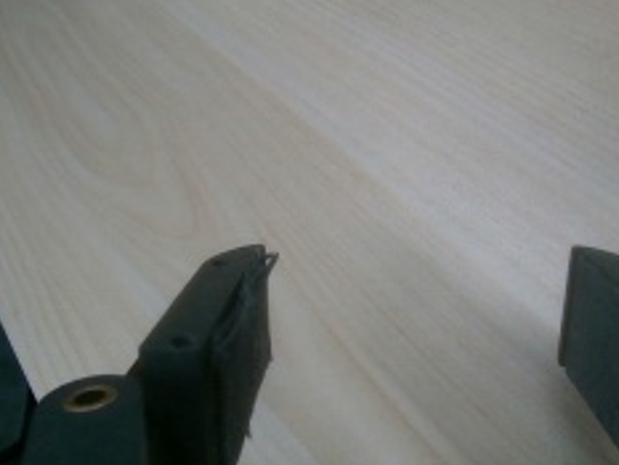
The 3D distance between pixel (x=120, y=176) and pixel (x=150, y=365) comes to 6 in.
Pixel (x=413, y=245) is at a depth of 6 in.
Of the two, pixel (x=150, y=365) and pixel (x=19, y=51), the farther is pixel (x=19, y=51).
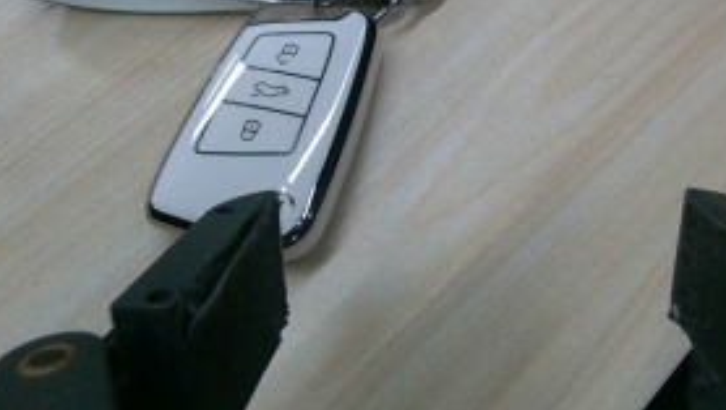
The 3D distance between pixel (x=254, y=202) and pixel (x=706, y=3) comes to 5 in.
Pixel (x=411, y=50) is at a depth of 6 in.
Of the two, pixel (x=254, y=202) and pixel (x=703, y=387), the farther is pixel (x=703, y=387).
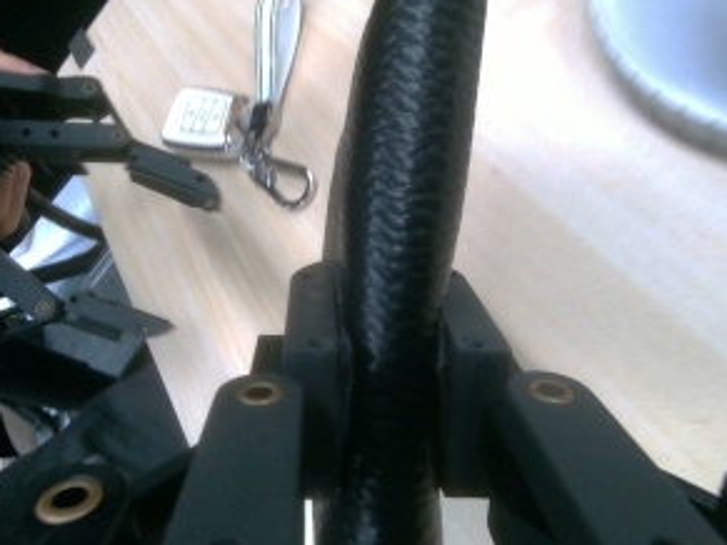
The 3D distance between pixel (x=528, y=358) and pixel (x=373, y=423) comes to 5 in.
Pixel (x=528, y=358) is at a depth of 8 in.
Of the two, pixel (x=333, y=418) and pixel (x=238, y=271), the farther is pixel (x=238, y=271).
